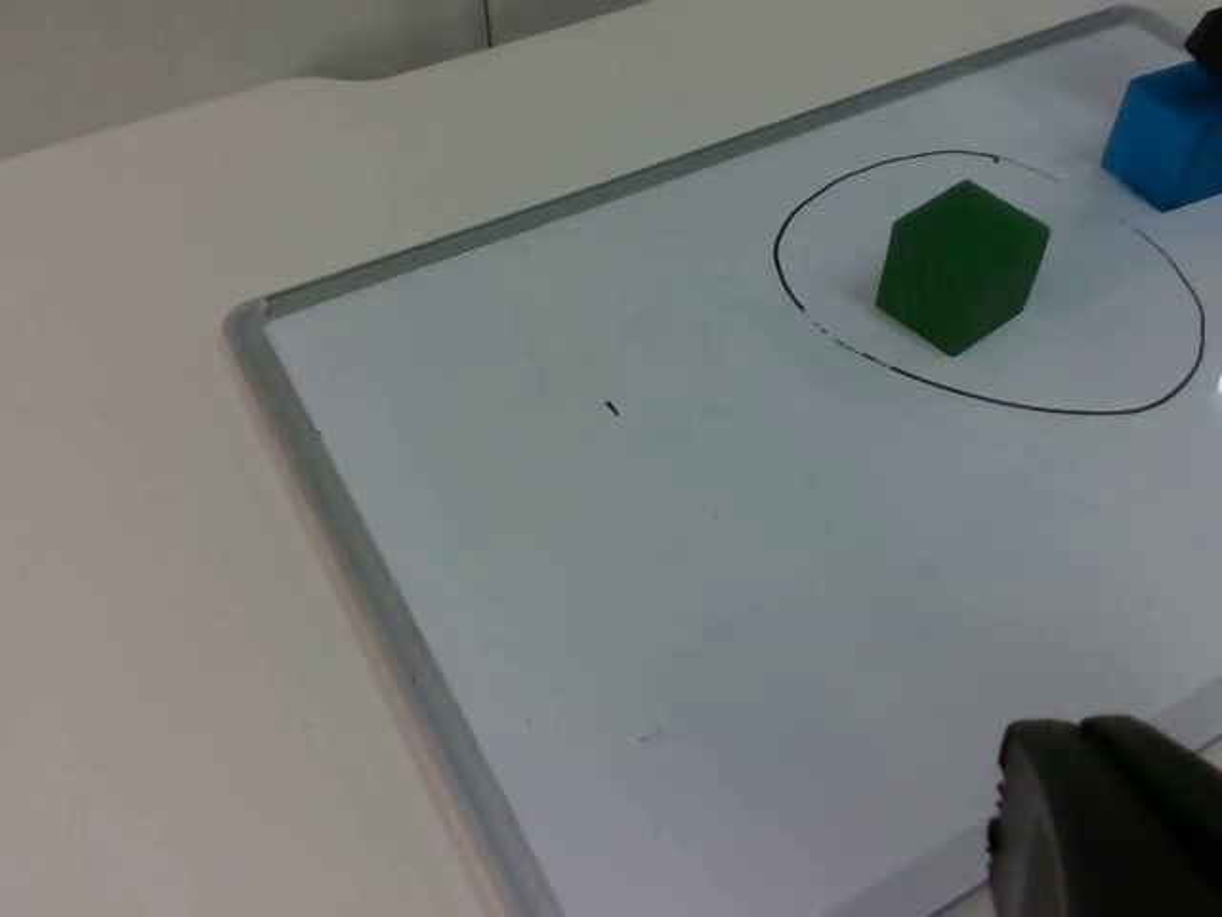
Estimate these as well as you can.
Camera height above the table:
377 mm.
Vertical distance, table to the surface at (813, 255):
0 mm.
